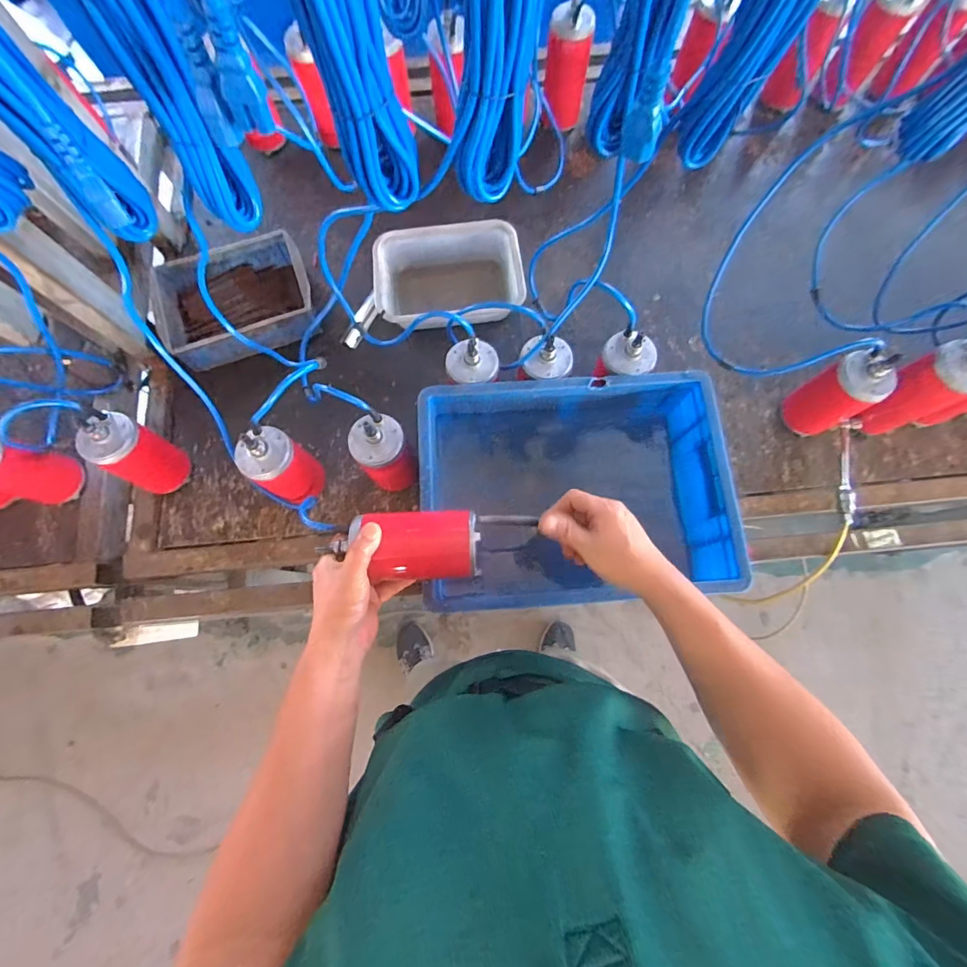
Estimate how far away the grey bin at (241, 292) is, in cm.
78.2
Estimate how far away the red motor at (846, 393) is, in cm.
67.1
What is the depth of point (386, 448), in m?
0.613
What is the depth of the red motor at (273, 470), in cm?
65.3
